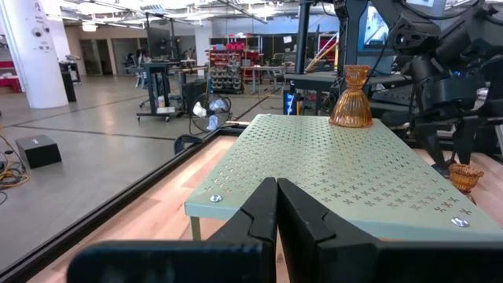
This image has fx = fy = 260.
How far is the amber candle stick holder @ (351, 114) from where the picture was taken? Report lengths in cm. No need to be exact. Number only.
36
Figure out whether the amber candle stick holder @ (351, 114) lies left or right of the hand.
right
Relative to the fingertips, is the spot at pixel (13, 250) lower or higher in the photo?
lower
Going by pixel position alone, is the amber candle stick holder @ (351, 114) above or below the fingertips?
above
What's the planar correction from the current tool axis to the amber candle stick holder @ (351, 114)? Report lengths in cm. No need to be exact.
right: 13, down: 3
